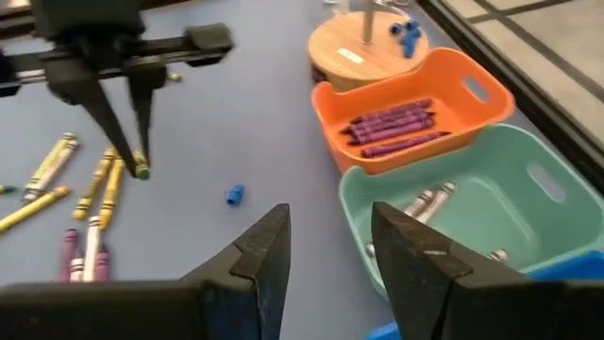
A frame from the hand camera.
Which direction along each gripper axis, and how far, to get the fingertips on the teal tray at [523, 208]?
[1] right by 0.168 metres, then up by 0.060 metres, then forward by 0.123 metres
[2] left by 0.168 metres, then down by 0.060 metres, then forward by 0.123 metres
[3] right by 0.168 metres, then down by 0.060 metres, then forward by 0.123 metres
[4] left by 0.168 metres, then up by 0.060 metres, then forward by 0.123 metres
3

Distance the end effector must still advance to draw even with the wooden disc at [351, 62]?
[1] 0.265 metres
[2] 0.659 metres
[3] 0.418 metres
1

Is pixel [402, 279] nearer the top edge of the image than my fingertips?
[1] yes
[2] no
2

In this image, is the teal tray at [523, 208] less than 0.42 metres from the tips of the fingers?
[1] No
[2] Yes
2

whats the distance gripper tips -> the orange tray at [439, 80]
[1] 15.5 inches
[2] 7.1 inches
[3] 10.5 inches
3

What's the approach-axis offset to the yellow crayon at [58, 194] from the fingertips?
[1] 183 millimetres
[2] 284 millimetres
1

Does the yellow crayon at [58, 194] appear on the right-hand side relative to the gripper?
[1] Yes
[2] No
2

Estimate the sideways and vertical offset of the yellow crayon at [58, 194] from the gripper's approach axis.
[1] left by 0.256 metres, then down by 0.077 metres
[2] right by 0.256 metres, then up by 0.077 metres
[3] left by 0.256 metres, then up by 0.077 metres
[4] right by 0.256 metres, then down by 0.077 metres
1

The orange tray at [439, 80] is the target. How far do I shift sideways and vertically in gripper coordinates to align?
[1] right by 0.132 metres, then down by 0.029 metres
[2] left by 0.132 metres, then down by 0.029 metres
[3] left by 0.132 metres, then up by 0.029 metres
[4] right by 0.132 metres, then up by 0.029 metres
4

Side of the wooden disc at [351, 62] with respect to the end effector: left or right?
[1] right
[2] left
1

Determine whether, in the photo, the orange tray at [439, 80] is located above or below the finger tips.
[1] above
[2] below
1

